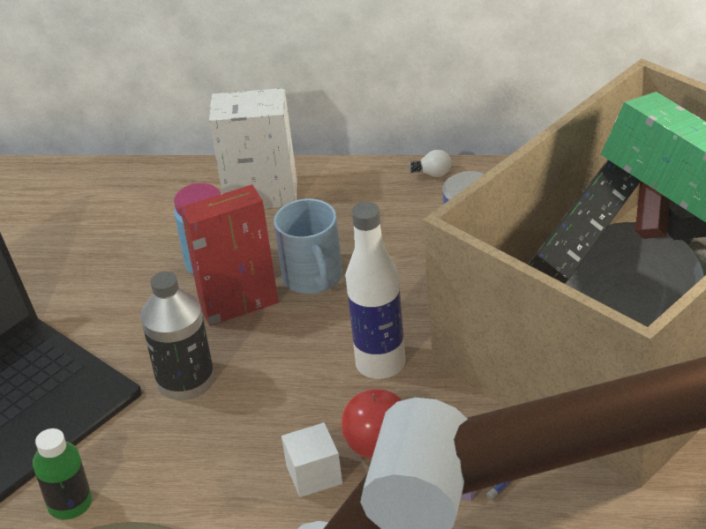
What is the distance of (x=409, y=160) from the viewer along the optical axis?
208.2cm

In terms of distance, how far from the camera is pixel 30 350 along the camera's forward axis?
1.831 metres

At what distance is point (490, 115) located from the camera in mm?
2088

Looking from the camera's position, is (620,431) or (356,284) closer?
(620,431)

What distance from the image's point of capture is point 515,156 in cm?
170.2

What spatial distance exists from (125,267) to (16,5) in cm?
41.0

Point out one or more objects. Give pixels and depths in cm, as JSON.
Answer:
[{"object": "box", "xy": [254, 144], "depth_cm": 195.5}]

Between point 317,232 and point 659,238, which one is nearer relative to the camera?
point 659,238

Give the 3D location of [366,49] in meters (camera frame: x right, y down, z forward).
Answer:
(0.019, -0.293, 2.039)

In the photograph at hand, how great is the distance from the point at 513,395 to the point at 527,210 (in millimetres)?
226

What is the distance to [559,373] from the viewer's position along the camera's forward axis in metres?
1.599

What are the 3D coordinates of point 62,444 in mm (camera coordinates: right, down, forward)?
(-309, 192, 1585)

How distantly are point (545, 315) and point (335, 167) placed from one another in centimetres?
60.0

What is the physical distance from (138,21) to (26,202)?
29.7 cm

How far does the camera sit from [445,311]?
169.4 cm

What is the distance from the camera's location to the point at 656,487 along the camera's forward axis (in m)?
1.601

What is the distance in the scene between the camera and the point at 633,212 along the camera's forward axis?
1.950 meters

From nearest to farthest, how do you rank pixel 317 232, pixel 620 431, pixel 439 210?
pixel 620 431
pixel 439 210
pixel 317 232
